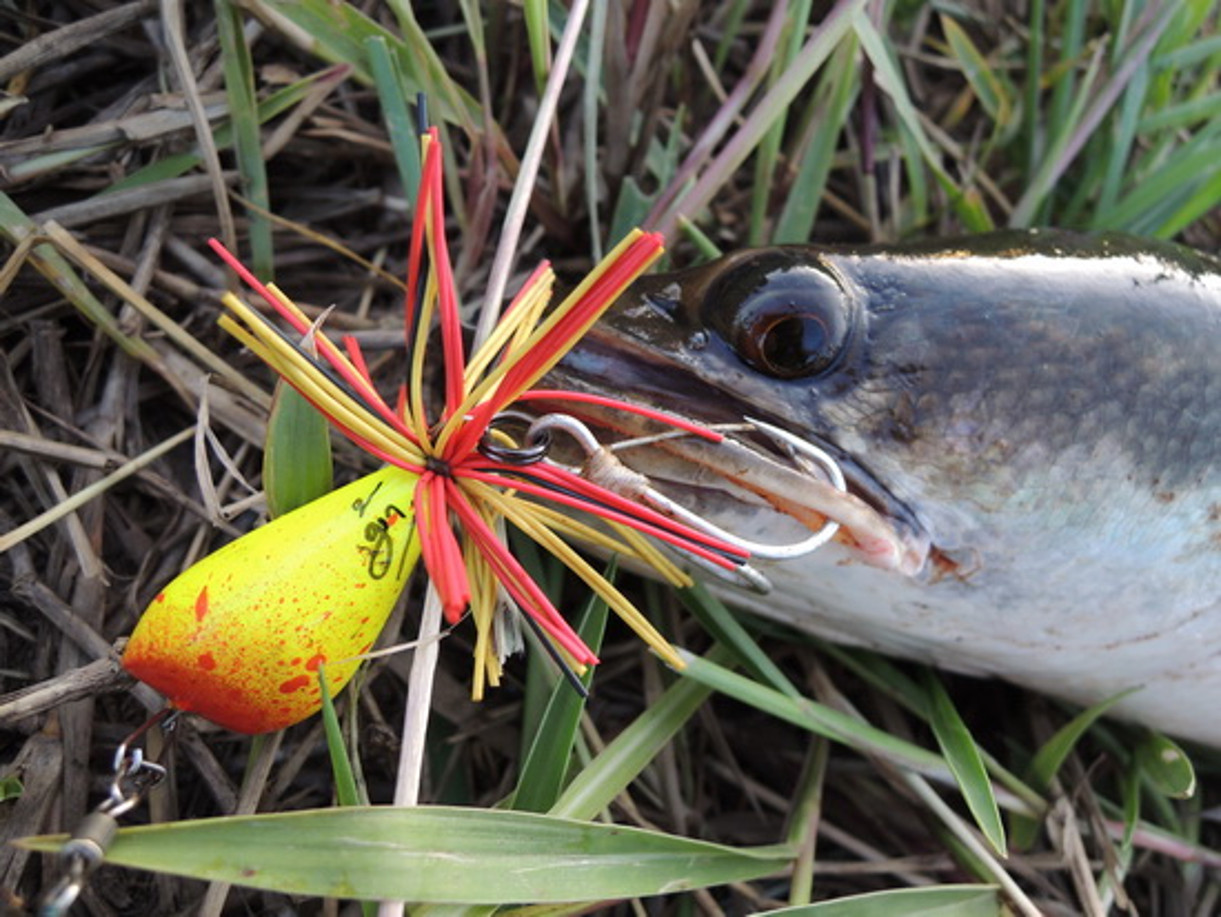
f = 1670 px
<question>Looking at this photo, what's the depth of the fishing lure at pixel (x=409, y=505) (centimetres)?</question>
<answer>20.7 centimeters</answer>
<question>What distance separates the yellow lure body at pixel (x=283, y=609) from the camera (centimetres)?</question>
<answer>19.8 centimeters</answer>
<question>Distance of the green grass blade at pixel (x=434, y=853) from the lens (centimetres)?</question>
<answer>20.3 centimeters</answer>
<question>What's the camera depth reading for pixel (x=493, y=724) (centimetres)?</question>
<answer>25.8 centimeters</answer>
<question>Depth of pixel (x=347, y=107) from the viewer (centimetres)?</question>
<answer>28.6 centimeters</answer>
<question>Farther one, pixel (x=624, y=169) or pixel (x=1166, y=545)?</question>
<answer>pixel (x=624, y=169)</answer>
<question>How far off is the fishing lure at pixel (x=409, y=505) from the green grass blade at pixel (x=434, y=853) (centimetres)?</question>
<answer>4.2 centimeters</answer>
